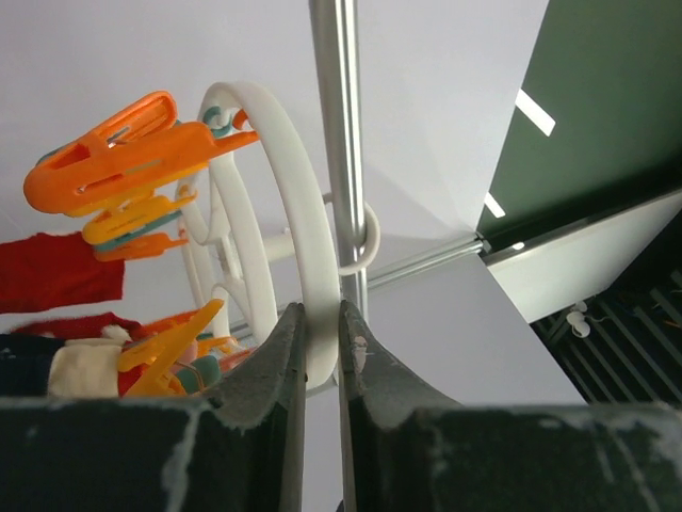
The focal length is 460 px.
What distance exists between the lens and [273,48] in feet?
1.619

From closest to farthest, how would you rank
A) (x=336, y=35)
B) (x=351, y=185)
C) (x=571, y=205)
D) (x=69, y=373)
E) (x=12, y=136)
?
(x=336, y=35) → (x=351, y=185) → (x=69, y=373) → (x=12, y=136) → (x=571, y=205)

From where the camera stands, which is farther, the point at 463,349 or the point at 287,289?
the point at 463,349

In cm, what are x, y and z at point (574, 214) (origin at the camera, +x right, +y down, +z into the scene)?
(70.7, -12.4, 140.5)

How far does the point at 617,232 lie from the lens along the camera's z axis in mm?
1541

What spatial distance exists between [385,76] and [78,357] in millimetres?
457

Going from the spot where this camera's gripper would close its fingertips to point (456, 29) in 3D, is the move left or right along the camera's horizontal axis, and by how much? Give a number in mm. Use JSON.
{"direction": "right", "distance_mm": 145}

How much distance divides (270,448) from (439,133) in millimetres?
683

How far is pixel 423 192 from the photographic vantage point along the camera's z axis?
2.574ft

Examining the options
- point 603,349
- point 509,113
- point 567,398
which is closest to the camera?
point 509,113

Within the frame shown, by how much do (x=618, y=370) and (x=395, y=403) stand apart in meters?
2.541

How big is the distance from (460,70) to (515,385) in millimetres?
529

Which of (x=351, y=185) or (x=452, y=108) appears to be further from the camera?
(x=452, y=108)

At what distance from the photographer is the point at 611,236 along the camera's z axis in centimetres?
155.3

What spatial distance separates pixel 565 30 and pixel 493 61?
0.361 m

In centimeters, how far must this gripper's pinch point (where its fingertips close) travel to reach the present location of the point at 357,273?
19.7

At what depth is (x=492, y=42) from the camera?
1.951 feet

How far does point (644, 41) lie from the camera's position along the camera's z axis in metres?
0.971

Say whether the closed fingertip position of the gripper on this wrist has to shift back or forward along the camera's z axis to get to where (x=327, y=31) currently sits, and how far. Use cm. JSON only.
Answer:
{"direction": "forward", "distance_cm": 4.5}

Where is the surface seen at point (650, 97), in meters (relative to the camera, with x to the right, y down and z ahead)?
(0.754, -0.386, 1.134)

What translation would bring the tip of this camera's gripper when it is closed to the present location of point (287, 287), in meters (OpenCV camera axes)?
(-0.082, 0.032, 0.603)

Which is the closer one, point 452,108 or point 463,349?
point 452,108

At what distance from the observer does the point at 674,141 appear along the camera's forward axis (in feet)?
4.378

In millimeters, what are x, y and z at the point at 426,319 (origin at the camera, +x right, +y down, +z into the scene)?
(163, 121, 881)

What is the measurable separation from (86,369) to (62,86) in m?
0.285

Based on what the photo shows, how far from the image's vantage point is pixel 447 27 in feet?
1.803

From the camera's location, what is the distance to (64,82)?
0.427 meters
